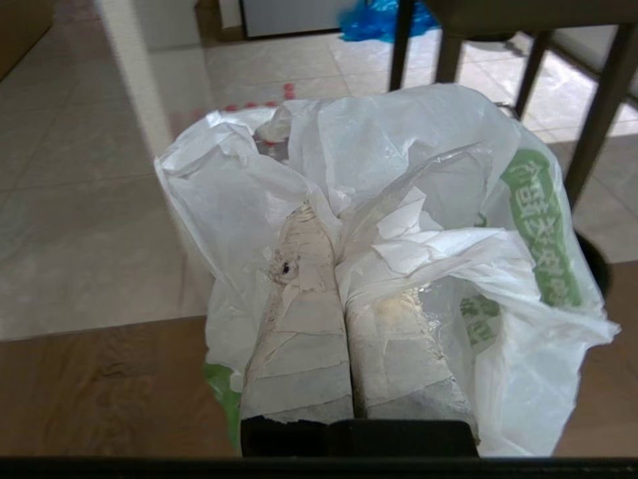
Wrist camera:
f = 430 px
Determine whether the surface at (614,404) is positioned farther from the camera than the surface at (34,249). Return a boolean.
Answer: false
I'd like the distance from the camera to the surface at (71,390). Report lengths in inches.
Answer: approximately 34 in
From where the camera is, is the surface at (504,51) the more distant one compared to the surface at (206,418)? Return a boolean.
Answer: true
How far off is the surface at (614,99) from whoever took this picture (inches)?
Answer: approximately 34 in
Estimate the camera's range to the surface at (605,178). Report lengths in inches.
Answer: approximately 52 in
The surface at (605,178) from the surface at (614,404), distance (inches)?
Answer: approximately 30 in
